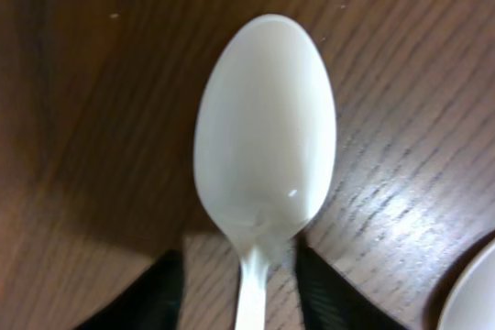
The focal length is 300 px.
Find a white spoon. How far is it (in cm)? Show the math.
Pixel: (266, 147)
Endpoints: (194, 168), (330, 177)
Size in the image = sqrt((330 - 194)**2 + (177 - 168)**2) = 136 px
True size ~ 3.8 cm
Depth = focal length * true size / size in the image = 300 * 3.8 / 136 = 8.4 cm
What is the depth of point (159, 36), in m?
0.074
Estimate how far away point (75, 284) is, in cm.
10.7
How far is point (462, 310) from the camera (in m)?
0.094
